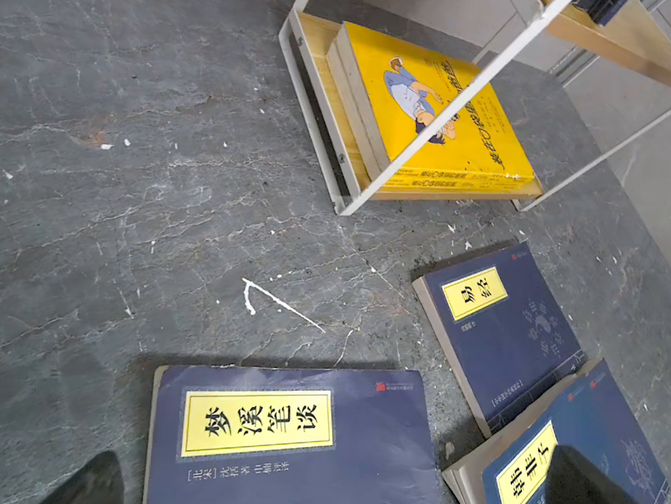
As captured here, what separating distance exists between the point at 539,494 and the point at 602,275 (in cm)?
35.8

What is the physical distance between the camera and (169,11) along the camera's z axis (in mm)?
374

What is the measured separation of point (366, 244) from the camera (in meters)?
0.377

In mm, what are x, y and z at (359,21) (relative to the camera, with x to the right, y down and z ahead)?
(32, -282, 547)

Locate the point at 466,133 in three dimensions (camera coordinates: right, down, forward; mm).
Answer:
(130, -111, 421)

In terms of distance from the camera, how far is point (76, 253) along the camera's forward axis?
0.826 ft

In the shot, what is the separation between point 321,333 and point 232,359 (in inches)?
2.74

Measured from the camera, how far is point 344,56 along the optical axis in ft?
1.245

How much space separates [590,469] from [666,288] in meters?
0.753

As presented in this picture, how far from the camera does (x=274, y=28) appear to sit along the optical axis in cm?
44.2

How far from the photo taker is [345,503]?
25.3 centimetres

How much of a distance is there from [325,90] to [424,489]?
304 millimetres

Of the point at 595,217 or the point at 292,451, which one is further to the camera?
the point at 595,217

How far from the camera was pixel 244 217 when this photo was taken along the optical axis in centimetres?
32.2

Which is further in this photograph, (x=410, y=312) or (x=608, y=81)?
(x=608, y=81)

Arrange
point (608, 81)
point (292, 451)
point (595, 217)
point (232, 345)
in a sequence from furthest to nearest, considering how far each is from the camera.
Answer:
point (608, 81)
point (595, 217)
point (232, 345)
point (292, 451)

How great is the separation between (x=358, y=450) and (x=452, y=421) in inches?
4.07

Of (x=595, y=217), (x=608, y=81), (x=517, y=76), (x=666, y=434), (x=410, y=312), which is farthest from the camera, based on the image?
(x=608, y=81)

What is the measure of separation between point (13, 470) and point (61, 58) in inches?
9.79

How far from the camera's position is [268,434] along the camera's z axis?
247mm

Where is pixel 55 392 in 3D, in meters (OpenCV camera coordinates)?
(-0.142, 0.066, 0.219)

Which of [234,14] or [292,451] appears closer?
[292,451]

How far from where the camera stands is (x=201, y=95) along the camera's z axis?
0.351m
